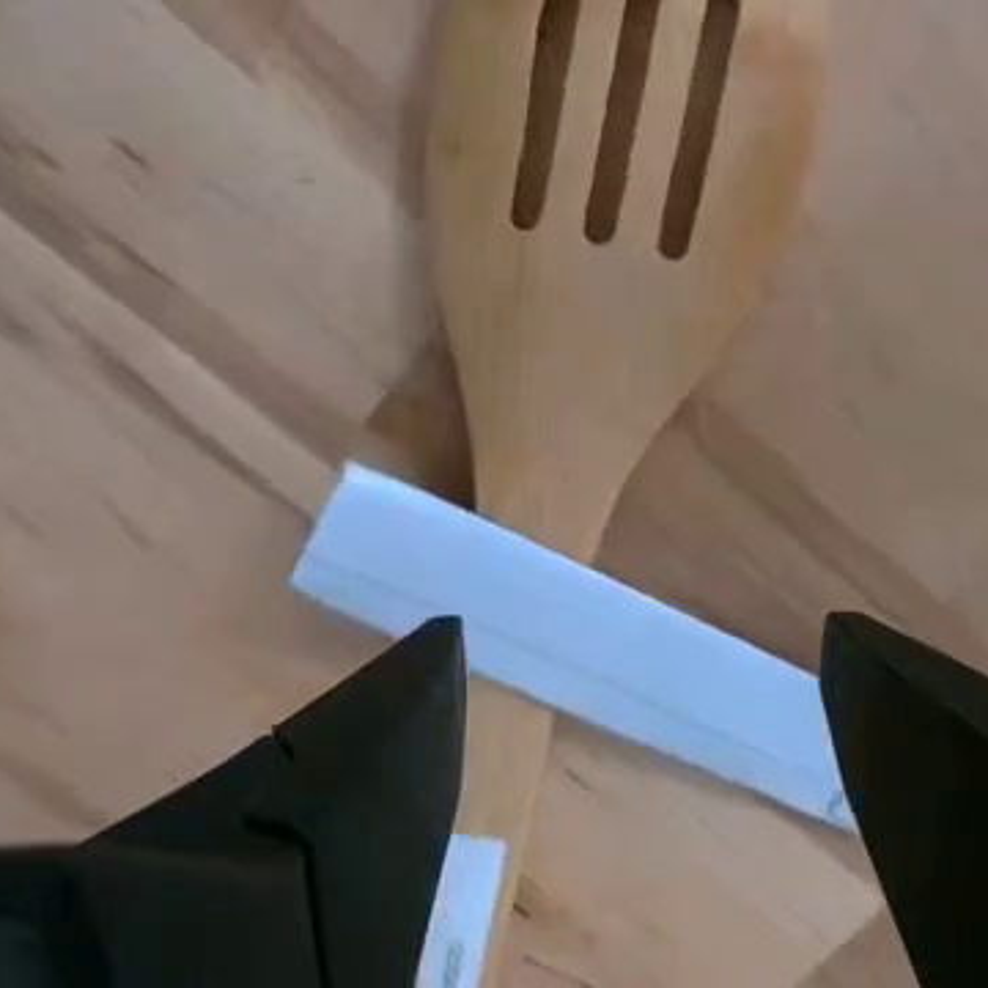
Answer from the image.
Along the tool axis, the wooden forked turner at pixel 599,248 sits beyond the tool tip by 5 cm.
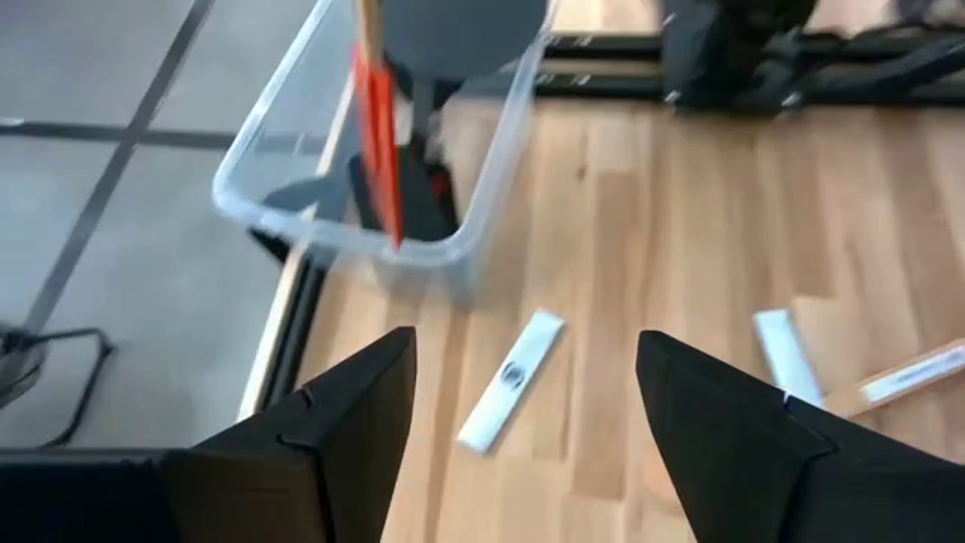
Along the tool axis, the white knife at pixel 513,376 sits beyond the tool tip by 25 cm.
